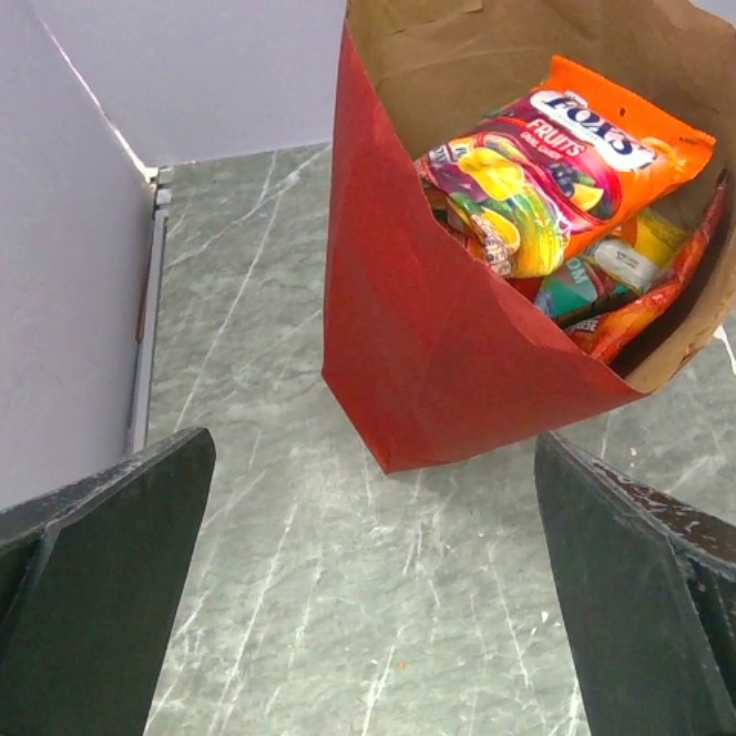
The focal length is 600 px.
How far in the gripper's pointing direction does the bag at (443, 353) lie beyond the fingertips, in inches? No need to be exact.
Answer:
5
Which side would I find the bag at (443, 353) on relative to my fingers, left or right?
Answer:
right
